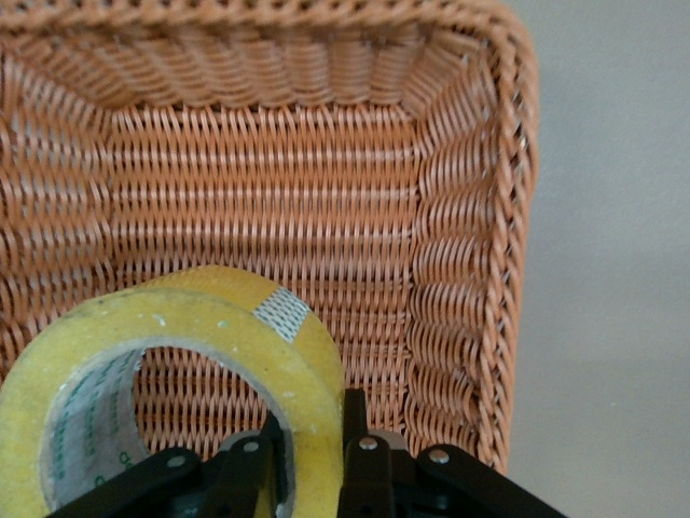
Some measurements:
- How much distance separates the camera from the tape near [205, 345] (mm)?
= 113
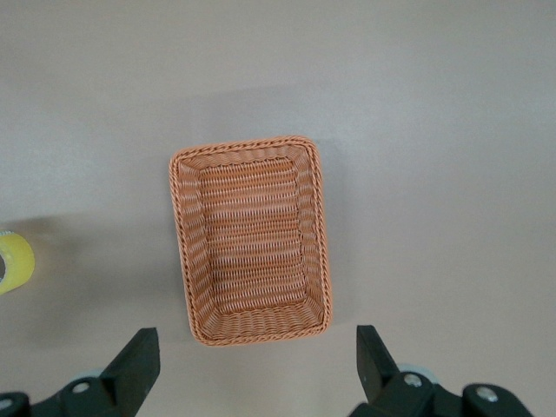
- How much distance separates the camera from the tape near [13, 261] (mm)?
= 575
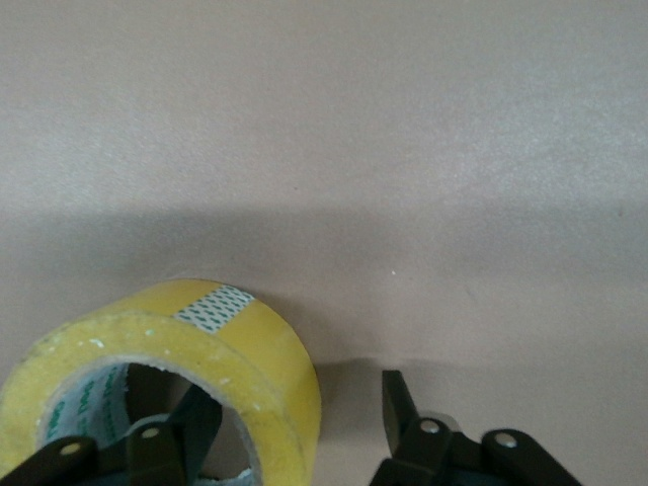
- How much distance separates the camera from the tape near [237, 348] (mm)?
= 121
